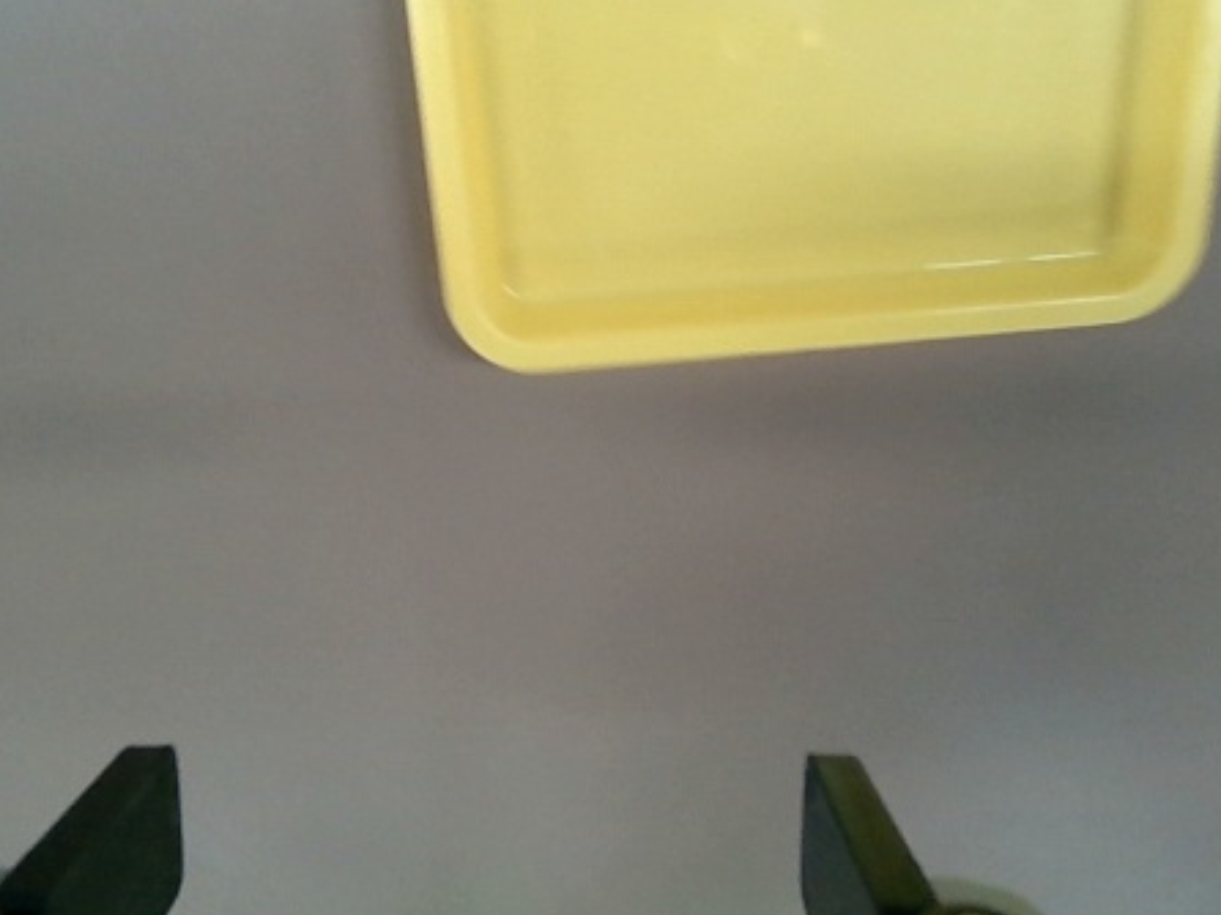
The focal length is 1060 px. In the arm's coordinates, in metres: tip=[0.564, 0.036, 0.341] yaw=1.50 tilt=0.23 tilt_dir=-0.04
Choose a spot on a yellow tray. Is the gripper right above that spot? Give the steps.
Yellow tray: at (811, 31)
Going straight down, the gripper lands at: (534, 266)
Gap right in the image: about 0.121 m
Gap up in the image: about 0.103 m
Image right, in the arm's axes = (cos(yaw), sin(yaw)) = (cos(1.50), sin(1.50)) = (0.071, 0.997)
Image up, in the arm's axes = (-sin(yaw), cos(yaw)) = (-0.997, 0.071)
Move = gap right * image right + gap up * image up = 0.121 * (0.071, 0.997) + 0.103 * (-0.997, 0.071) = (-0.094, 0.128) m
Target = tip + move = (0.564, 0.036) + (-0.094, 0.128) = (0.470, 0.164) m
Distance to move = sqrt((-0.094)^2 + 0.128^2) = 0.159 m
Lined up (within 0.02 m)? 0.159 >= 0.02, so no
